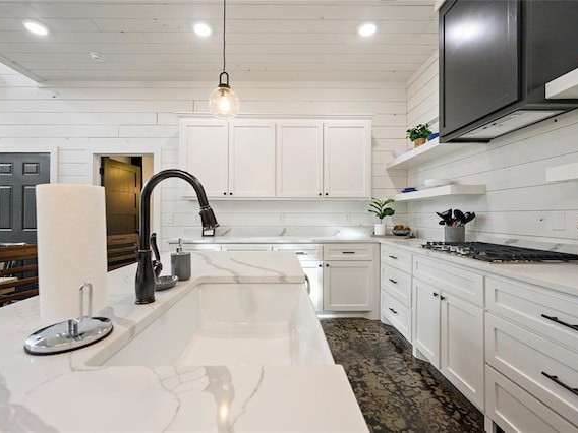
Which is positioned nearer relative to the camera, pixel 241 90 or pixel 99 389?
pixel 99 389

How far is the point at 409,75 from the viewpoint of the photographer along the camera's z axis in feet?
11.7

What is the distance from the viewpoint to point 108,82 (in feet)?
11.9

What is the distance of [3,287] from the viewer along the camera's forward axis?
56.5 inches

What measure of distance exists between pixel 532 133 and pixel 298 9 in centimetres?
203

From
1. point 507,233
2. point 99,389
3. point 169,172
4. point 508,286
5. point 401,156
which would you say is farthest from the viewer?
point 401,156

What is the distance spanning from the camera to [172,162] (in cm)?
366

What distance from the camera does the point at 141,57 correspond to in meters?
3.15

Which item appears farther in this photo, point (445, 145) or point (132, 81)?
point (132, 81)

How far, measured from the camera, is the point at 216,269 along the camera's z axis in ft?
4.25

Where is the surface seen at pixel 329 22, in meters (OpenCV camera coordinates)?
(0.37, -1.78, 2.61)

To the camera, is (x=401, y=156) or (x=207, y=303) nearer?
(x=207, y=303)

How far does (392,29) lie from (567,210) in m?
2.13

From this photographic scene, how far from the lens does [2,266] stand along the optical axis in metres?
2.39

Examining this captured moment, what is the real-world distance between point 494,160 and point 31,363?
2.74 m

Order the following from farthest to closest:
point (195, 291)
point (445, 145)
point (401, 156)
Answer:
point (401, 156)
point (445, 145)
point (195, 291)

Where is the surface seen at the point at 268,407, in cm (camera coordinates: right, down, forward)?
(-3, 26, 38)

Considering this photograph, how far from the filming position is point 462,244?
213 centimetres

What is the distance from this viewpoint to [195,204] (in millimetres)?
3643

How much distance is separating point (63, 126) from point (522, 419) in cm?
507

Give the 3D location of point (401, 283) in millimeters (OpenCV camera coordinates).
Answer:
(1019, 606, 2604)

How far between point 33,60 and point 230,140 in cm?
239

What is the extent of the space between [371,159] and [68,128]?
395 centimetres
